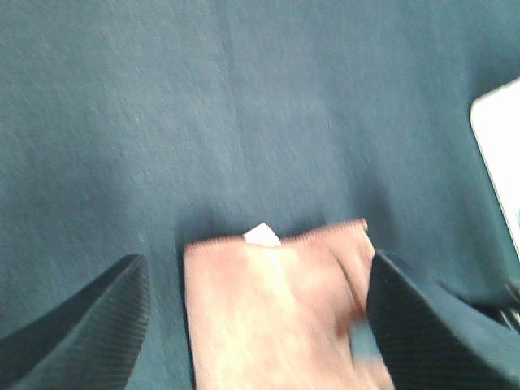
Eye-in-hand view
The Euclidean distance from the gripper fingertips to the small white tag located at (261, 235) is 18.2 centimeters.
